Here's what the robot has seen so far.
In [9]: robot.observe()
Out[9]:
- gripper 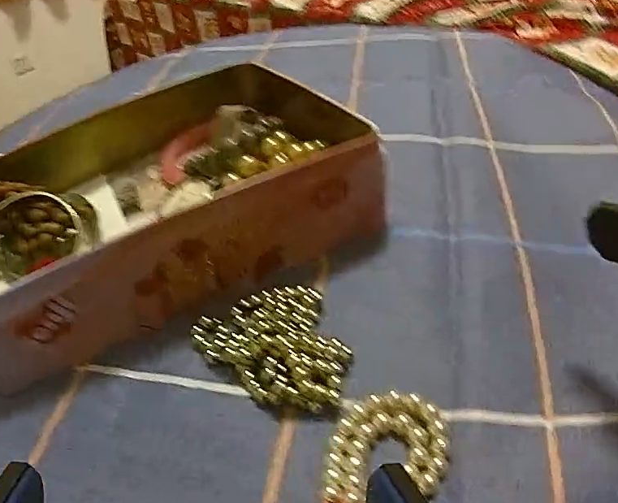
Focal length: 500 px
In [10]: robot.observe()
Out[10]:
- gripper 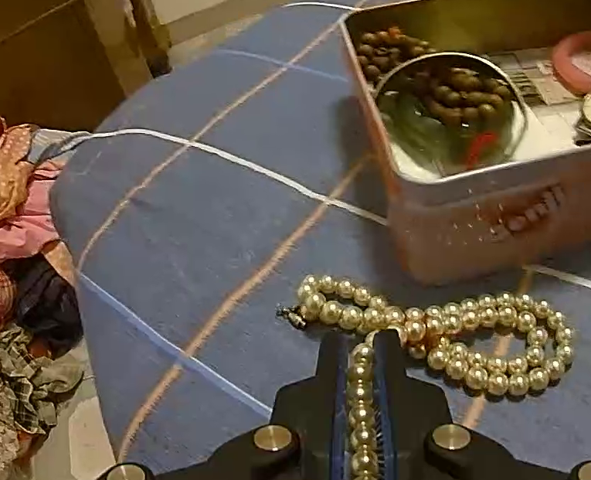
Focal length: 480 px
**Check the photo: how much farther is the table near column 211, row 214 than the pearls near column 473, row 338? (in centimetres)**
About 6.3cm

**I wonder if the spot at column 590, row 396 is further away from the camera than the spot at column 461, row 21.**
No

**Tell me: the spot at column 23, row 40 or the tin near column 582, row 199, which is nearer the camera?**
The tin near column 582, row 199

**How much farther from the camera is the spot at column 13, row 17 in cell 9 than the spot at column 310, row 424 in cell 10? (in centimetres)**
167.1cm

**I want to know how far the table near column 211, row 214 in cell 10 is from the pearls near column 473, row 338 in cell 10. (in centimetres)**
About 12.1cm

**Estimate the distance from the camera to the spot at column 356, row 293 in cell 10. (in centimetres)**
About 15.9cm

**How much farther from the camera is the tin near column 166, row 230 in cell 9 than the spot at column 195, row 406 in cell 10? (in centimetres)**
3.3cm

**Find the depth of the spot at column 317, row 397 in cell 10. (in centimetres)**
About 9.1cm

